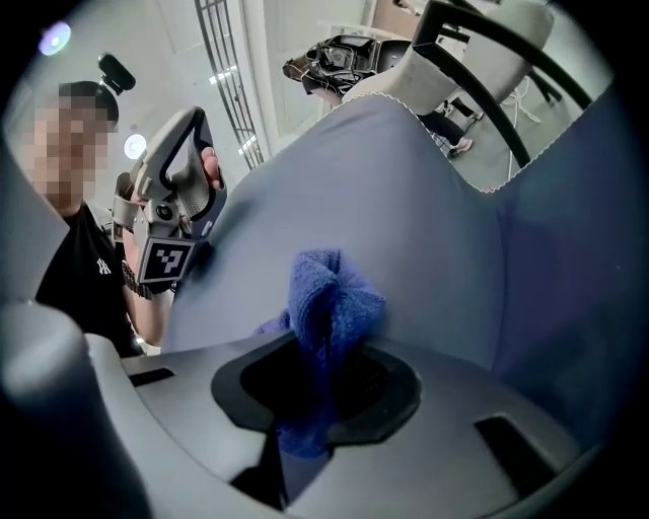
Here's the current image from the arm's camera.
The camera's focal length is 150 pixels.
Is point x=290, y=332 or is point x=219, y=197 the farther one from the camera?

Point x=219, y=197

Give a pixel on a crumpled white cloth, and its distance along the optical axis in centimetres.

I can't tell, because I don't see any crumpled white cloth.

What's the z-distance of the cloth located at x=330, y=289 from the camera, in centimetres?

Around 9.0 centimeters

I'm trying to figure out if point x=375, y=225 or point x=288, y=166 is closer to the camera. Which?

Point x=375, y=225

